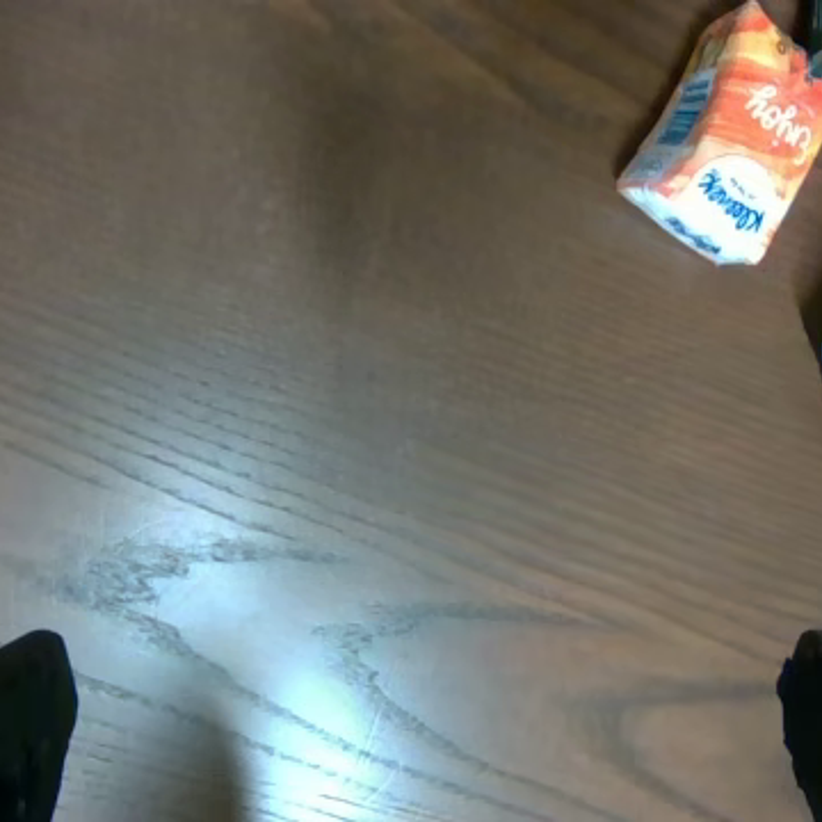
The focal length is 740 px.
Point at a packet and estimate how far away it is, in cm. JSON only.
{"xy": [718, 170], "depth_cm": 24.4}
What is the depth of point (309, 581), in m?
0.287
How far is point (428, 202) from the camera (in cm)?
27.0
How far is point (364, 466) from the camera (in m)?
0.283
